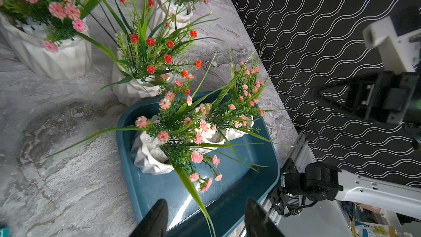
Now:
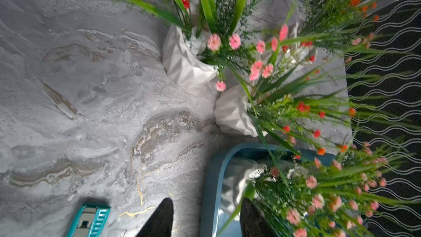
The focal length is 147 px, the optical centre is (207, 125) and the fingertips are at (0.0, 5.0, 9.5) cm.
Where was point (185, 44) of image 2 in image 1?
[16, 26]
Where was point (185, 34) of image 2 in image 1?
[20, 19]
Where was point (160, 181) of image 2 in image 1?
[71, 177]
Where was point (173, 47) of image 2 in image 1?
[8, 35]
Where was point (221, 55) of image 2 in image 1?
[60, 27]
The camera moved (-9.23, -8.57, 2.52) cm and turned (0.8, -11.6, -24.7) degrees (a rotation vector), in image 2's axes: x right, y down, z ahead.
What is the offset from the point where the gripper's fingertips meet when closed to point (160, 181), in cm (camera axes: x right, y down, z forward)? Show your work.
Match in image 1: (71, 177)
Lens distortion: small
Without the rotation = (71, 177) rotated by (-0.8, 11.6, 24.7) degrees = (110, 124)
Parallax in y = 124 − 181 = -57 px
Pixels from centre = 124 − 125 = -1 px
Depth = (focal length × move down − pixels from centre × move ahead) / parallax = (147 × (-8.57) − (-1) × 2.52) / (-57) = (-1259.79 − (-2.52)) / (-57) = -1257.27 / (-57) = 22.1 cm
Right of the camera ≈ -7.1 cm
Down from the camera ≈ 7.8 cm
Offset = (right, down, depth) − fingertips = (-7.1, 7.8, 22.1) − (0.0, 5.0, 9.5) = (-7.1, 2.8, 12.6) cm
Between the fingers? no
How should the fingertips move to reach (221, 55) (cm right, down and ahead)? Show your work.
Match in image 1: (60, 27)
Lens distortion: small
Without the rotation = (60, 27) rotated by (-0.8, 11.6, 24.7) degrees = (154, 3)
Parallax in x = 154 − 221 = -67 px
Pixels from centre = 154 − 207 = -53 px
Depth = (focal length × move right − pixels from centre × move ahead) / parallax = (147 × (-9.23) − (-53) × 2.52) / (-67) = (-1356.81 − (-133.56)) / (-67) = -1223.25 / (-67) = 18.3 cm
Right of the camera ≈ 1.7 cm
Down from the camera ≈ -8.2 cm
Offset = (right, down, depth) − fingertips = (1.7, -8.2, 18.3) − (0.0, 5.0, 9.5) = (1.7, -13.2, 8.8) cm
Between the fingers? no
